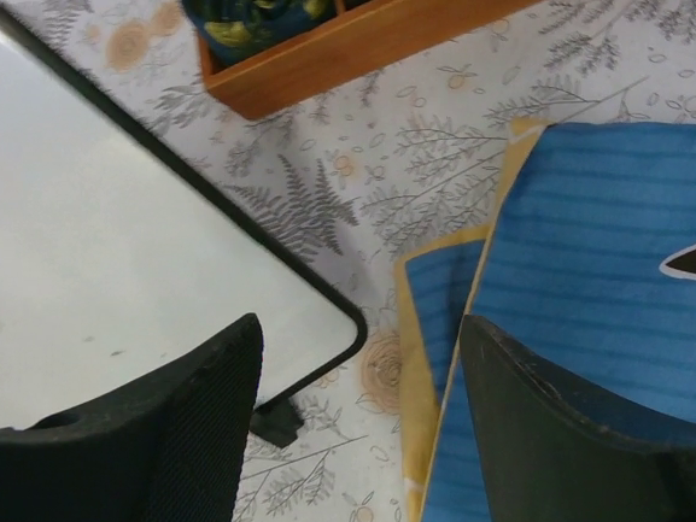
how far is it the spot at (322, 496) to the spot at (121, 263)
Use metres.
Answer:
0.168 meters
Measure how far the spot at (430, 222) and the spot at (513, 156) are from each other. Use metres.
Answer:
0.057 meters
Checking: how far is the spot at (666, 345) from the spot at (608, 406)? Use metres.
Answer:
0.154 meters
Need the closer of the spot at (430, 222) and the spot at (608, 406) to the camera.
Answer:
the spot at (608, 406)
